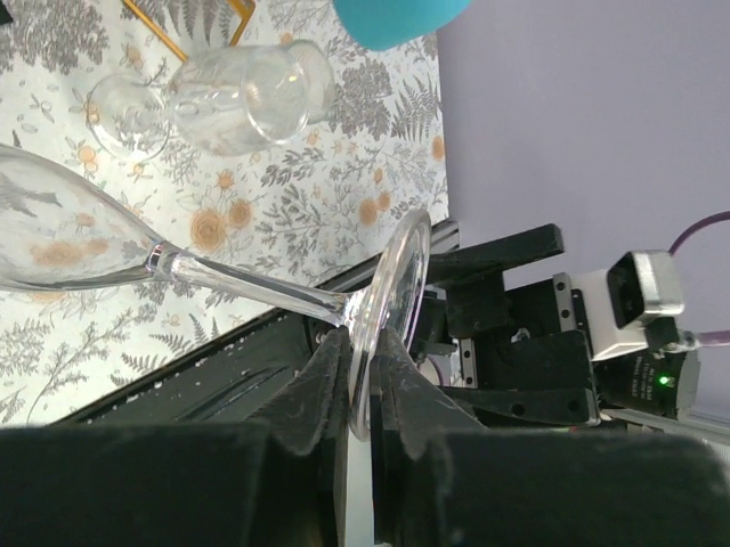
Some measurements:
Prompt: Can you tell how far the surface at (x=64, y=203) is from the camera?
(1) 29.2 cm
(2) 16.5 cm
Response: 2

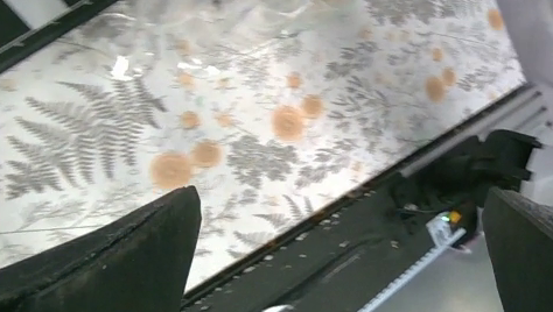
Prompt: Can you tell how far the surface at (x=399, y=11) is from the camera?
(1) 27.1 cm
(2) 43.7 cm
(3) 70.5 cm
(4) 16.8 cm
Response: 3

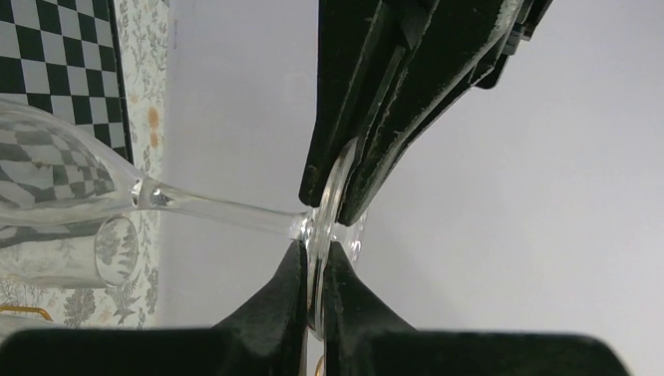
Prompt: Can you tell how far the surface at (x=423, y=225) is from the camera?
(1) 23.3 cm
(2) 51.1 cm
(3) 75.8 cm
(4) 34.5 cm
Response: 3

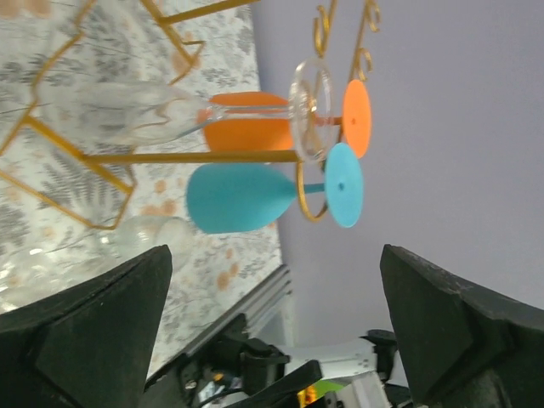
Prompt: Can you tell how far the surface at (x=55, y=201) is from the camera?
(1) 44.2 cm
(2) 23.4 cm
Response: 1

